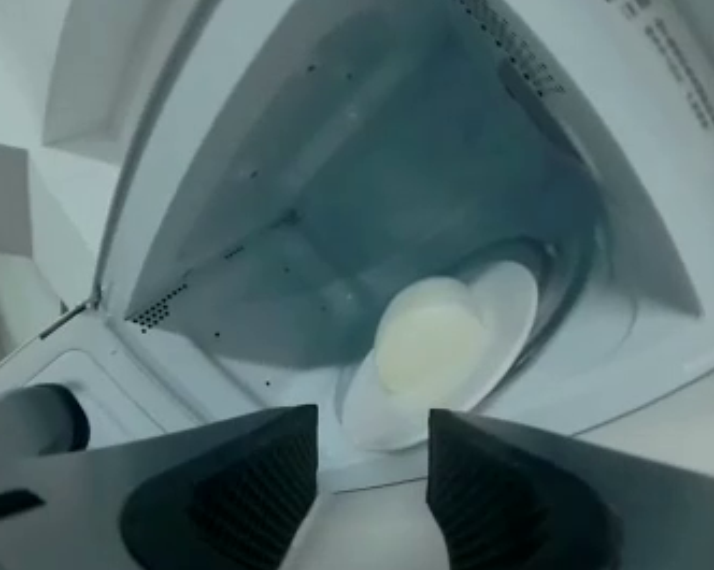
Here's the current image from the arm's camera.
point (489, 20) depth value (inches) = 3.7
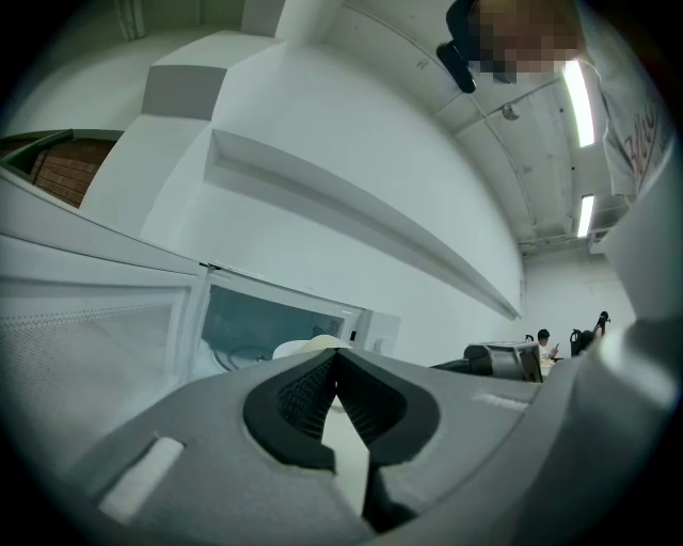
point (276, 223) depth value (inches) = 24.8
